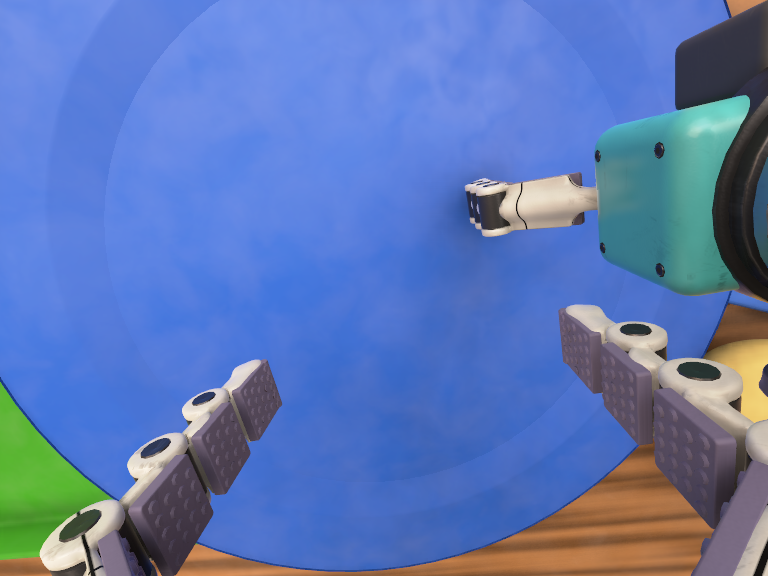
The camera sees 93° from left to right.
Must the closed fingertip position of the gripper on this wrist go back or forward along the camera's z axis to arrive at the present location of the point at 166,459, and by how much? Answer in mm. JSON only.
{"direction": "back", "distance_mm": 48}

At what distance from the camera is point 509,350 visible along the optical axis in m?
0.29

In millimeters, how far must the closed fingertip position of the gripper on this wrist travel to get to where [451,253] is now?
136

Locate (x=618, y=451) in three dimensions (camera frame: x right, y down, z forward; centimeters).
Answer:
(20.4, 14.2, 31.5)

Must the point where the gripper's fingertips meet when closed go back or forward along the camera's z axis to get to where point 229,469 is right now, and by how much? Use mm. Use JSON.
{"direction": "back", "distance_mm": 31}

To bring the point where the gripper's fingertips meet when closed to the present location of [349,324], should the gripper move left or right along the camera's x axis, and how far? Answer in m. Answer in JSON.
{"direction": "left", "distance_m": 0.036}

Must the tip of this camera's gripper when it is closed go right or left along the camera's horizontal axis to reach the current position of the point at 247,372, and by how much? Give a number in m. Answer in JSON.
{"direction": "left", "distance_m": 0.063}

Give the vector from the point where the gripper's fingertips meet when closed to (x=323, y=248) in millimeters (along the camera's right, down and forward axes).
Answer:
(-53, -56, 108)

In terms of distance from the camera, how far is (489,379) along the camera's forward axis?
0.30 metres

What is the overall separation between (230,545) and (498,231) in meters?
0.32

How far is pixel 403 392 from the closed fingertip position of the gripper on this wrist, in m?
0.15

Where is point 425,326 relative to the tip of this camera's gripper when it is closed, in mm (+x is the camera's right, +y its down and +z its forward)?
(21, 1, 132)

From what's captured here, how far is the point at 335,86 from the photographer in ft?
0.75

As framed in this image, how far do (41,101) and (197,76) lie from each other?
3.37 inches

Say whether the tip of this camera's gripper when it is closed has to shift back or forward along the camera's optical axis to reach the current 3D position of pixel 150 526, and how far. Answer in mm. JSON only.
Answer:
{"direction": "back", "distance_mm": 61}

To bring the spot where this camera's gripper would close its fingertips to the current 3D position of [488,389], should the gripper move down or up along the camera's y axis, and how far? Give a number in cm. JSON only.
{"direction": "down", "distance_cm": 5.5}

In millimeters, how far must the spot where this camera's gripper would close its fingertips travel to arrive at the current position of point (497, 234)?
77

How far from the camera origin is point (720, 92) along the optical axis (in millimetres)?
106

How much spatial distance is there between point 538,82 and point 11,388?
1.339 ft

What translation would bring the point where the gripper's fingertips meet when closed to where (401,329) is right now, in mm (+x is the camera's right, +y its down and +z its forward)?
(3, 3, 130)
